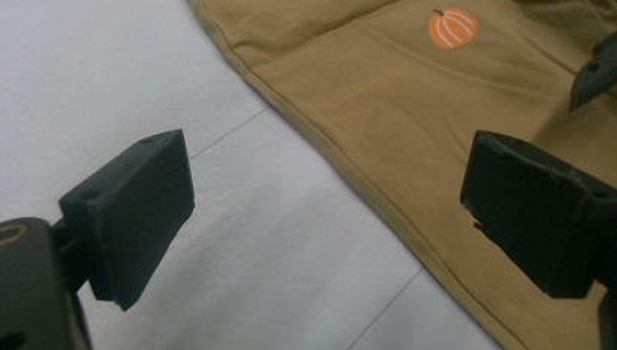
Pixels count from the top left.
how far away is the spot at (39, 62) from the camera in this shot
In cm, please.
14.9cm.

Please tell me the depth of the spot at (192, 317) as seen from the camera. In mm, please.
110mm.

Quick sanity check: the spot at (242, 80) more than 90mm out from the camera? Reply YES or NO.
YES.

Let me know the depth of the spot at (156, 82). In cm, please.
15.1cm.

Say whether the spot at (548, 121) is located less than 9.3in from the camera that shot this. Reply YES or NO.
YES.

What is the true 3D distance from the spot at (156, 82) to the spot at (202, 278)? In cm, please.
9.3cm.

